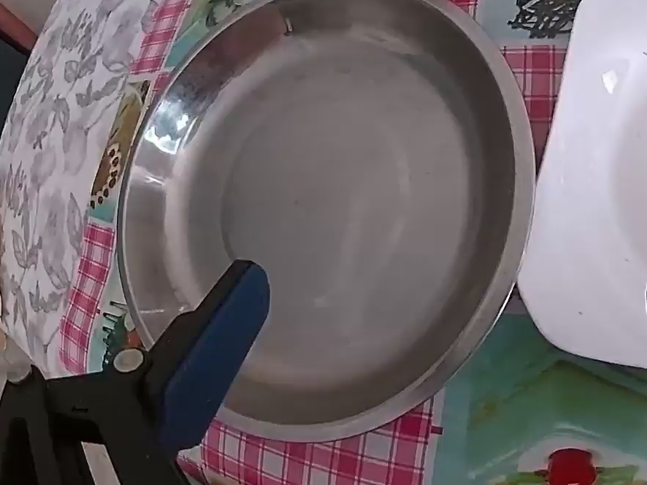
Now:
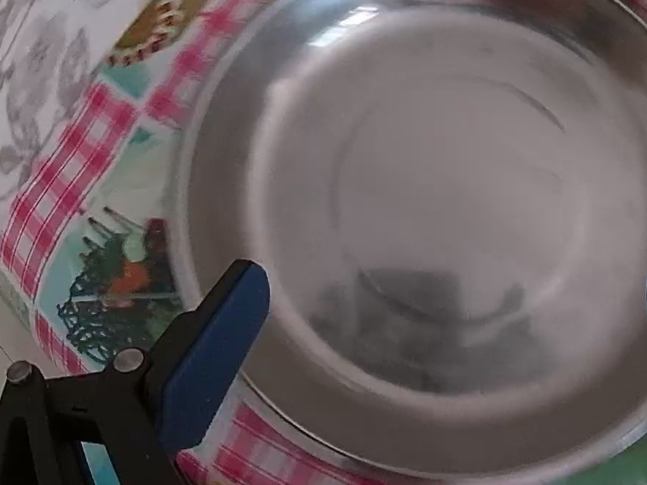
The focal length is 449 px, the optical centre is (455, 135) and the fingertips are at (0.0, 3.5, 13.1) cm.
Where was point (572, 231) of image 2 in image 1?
[398, 186]
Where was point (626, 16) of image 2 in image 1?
out of view
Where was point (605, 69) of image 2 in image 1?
[392, 41]
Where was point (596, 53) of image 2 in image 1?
[380, 32]
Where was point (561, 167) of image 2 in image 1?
[383, 138]
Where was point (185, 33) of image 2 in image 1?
[124, 166]
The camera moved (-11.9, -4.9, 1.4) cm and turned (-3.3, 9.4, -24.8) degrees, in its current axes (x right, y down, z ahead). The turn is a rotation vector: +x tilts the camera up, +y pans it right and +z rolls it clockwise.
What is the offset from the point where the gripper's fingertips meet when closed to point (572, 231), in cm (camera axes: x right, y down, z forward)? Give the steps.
Match in image 1: (398, 186)
Lens distortion: small
Corrected for the turn = (398, 186) rotated by (3.3, -9.4, 24.8) degrees = (312, 116)
Disparity in x = 312 - 572 = -260 px
Pixels from centre = 312 - 455 = -143 px
Depth = (focal length * move right - pixels from centre * move ahead) / disparity = (449 * (-11.9) - (-143) * 1.4) / (-260) = (-5343.1 - (-200.2)) / (-260) = -5142.9 / (-260) = 19.8 cm
Right of the camera ≈ 5.4 cm
Down from the camera ≈ 4.4 cm
From the fingertips = (right, down, depth) - fingertips = (5.4, 4.4, 19.8) - (0.0, 3.5, 13.1) = (5.4, 0.9, 6.7) cm
Is that point where the fingertips would close? no
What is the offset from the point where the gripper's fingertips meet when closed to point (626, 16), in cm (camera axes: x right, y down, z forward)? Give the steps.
Match in image 1: out of view, so can't triangulate
Estimated depth ≈ 19.7 cm
Right of the camera ≈ 8.2 cm
Down from the camera ≈ -5.7 cm
From the fingertips = (right, down, depth) - fingertips = (8.2, -5.7, 19.7) - (0.0, 3.5, 13.1) = (8.2, -9.2, 6.6) cm
Is that point where the fingertips would close? no
